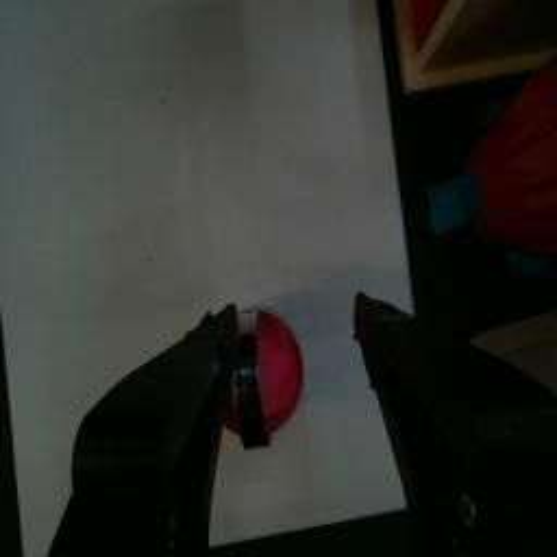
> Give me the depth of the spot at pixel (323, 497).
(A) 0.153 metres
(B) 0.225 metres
B
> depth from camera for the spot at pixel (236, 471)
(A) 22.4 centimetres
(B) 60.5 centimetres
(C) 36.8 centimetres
A
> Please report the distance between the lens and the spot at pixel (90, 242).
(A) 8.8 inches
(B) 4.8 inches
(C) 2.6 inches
A
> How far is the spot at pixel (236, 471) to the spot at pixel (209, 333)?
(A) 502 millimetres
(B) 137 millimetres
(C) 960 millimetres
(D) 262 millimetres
B
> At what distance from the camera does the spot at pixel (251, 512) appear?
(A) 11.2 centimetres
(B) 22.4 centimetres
B
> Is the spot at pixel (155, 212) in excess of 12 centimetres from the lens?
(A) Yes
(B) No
A
